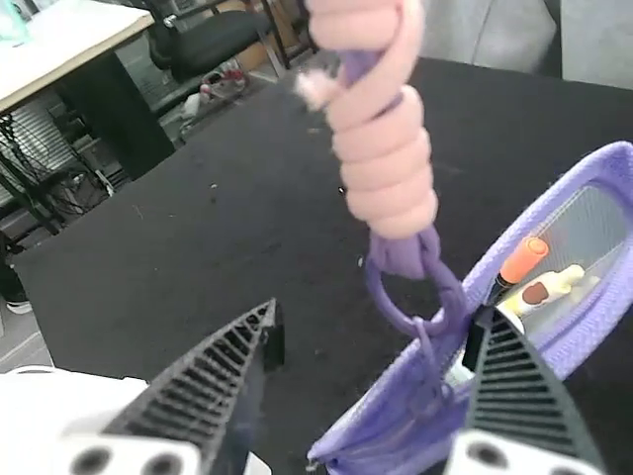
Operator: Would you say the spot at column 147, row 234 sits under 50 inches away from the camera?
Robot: yep
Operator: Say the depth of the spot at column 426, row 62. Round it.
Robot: about 21 inches
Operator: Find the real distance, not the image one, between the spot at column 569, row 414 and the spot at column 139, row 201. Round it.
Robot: about 21 inches
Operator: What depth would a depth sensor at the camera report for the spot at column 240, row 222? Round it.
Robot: about 18 inches
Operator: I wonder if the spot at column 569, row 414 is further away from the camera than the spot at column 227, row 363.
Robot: nope
